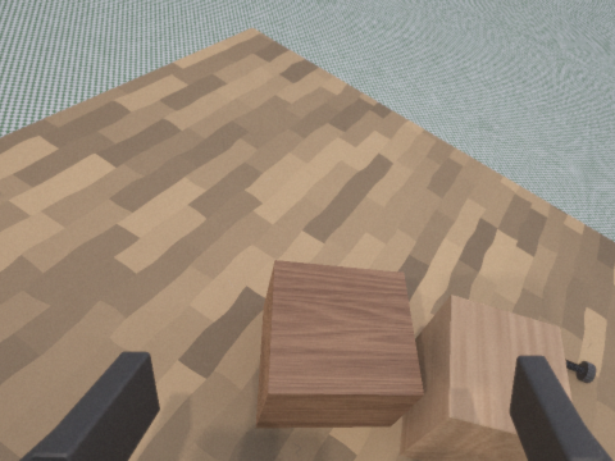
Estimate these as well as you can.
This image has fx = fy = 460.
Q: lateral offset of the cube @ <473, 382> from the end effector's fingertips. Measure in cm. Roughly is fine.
5cm right
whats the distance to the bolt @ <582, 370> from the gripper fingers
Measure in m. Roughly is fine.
0.19m
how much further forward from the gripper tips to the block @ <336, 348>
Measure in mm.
54mm
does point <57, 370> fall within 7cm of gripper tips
No
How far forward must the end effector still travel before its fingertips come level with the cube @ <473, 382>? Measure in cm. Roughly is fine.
4cm
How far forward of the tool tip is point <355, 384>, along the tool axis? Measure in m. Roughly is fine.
0.04m
